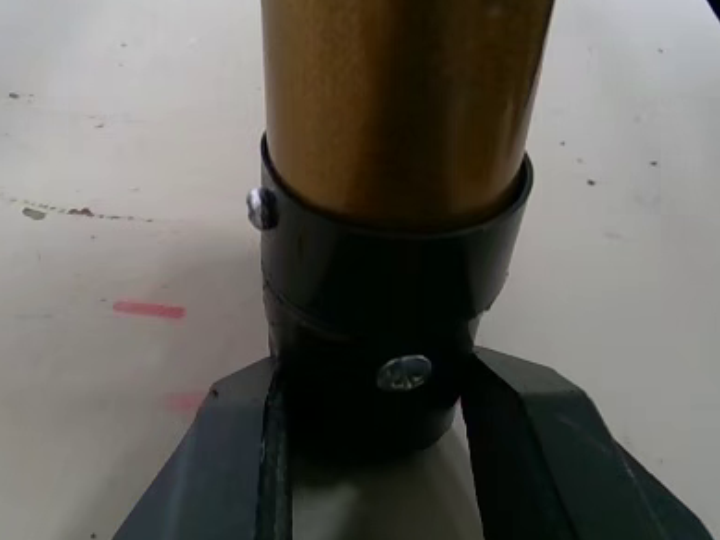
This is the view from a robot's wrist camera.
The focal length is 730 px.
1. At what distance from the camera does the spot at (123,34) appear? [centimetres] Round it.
18
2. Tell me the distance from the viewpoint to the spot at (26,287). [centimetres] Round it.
12
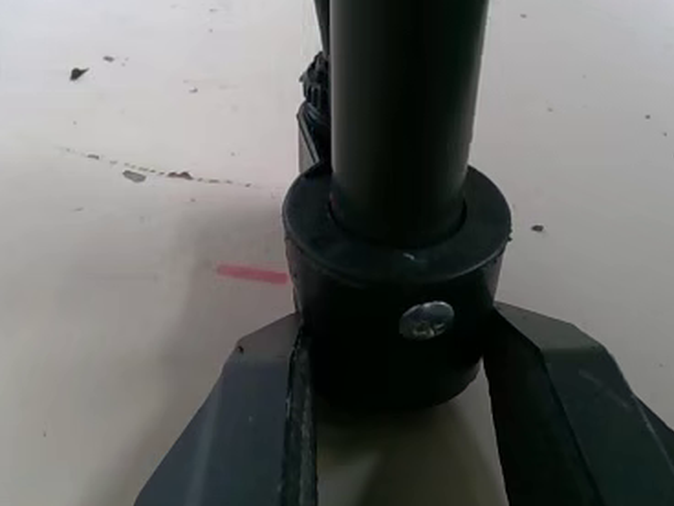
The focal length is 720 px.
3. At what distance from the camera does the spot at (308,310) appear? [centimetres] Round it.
9
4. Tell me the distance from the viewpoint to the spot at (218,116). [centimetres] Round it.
14
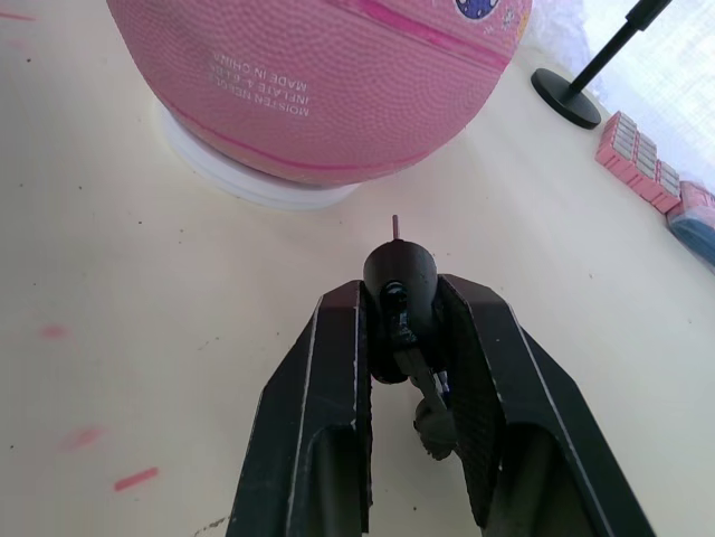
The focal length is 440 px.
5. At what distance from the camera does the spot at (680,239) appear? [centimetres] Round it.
48
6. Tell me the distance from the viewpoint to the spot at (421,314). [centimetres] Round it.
9
